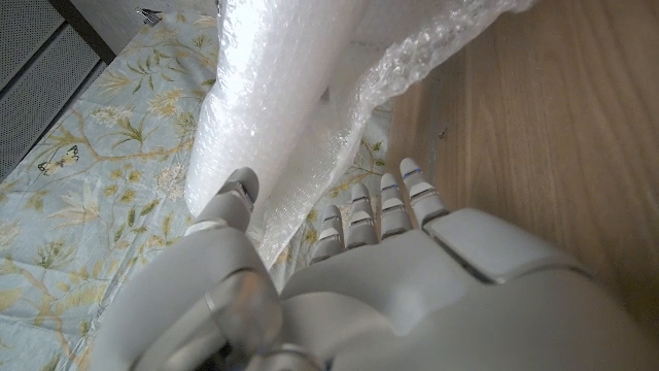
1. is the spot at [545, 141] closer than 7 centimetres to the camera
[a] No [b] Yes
a
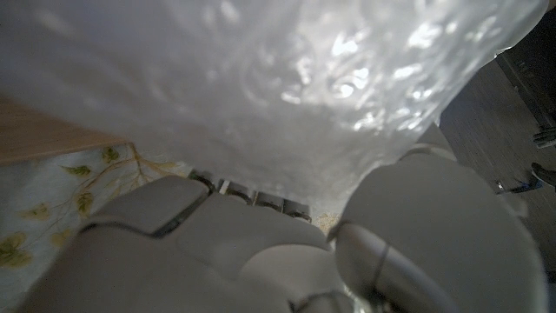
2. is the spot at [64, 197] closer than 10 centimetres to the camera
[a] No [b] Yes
a
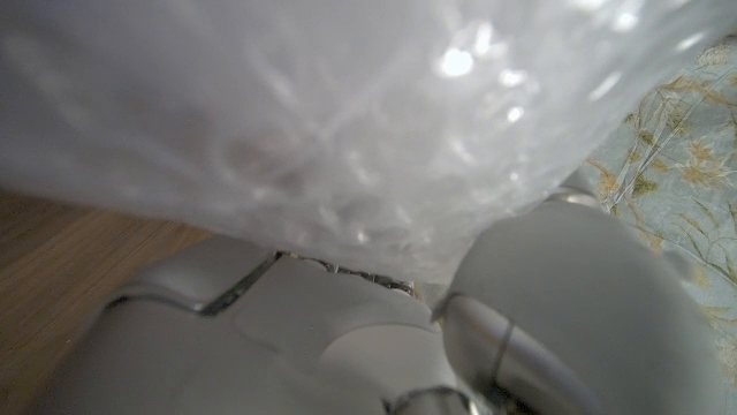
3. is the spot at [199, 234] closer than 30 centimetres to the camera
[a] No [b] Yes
a
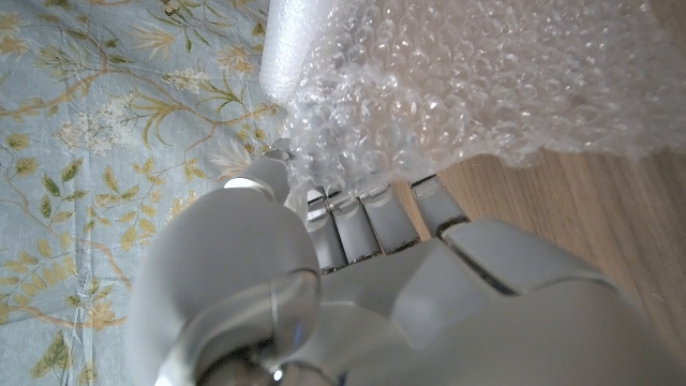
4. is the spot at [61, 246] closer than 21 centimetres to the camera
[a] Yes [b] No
b
